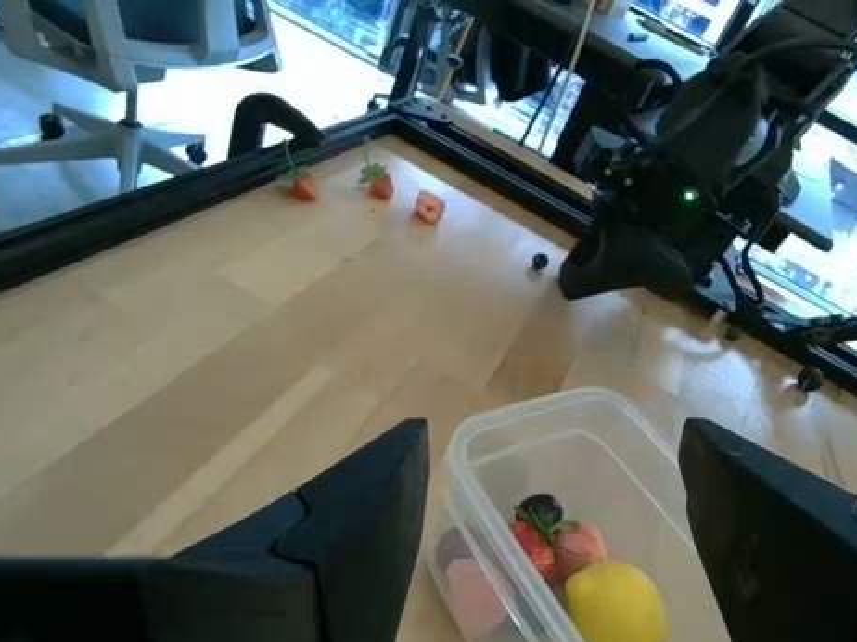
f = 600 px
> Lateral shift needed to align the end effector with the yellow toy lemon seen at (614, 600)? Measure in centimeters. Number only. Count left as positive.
-4.5
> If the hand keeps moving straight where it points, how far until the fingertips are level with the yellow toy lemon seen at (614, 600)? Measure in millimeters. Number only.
129
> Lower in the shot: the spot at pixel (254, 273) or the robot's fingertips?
the robot's fingertips
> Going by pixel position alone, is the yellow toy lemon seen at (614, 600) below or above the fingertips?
below
